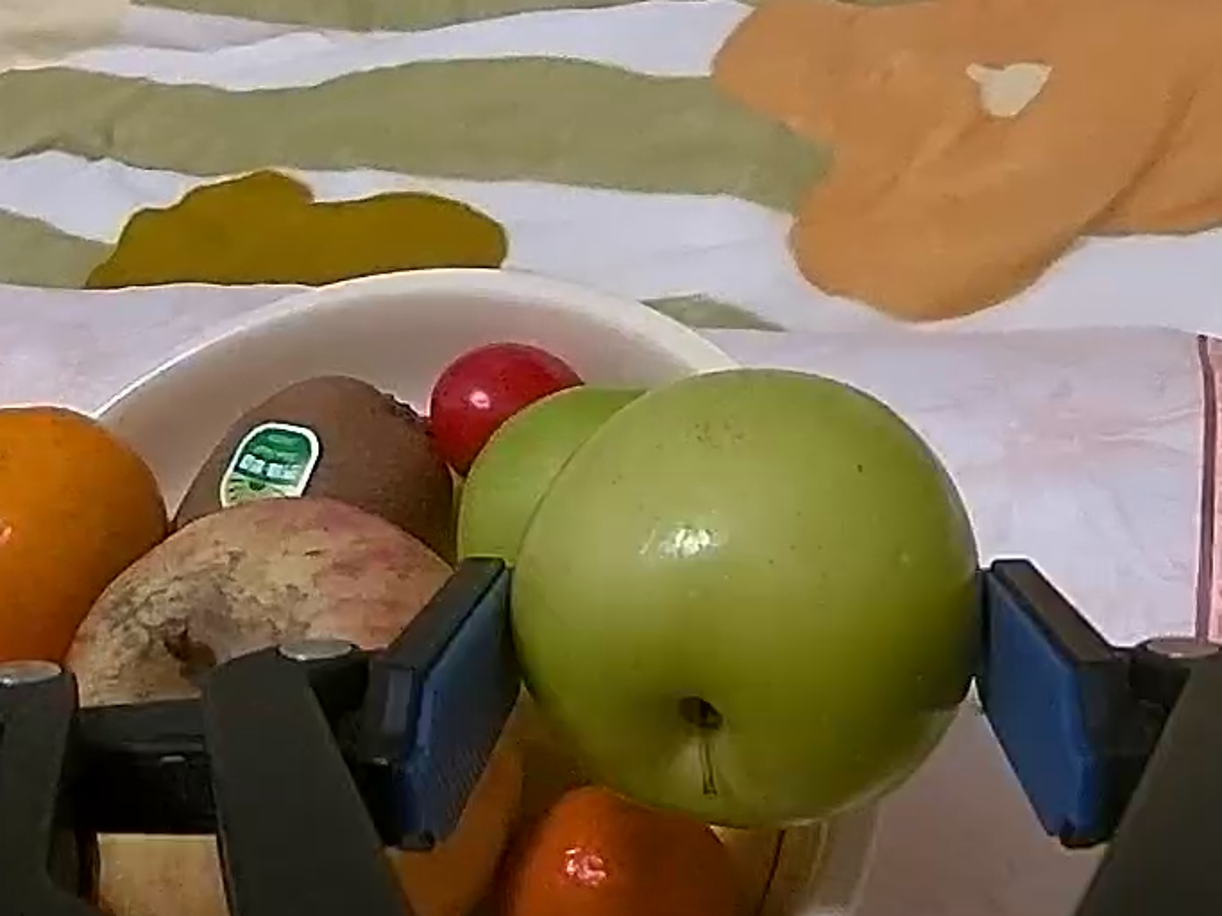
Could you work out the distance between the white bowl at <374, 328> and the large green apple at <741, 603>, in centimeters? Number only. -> 17.1
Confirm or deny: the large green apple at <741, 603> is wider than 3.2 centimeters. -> yes
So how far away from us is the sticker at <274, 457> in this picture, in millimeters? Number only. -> 232
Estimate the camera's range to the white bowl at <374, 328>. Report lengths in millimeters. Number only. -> 273
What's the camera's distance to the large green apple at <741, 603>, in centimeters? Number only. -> 12.1
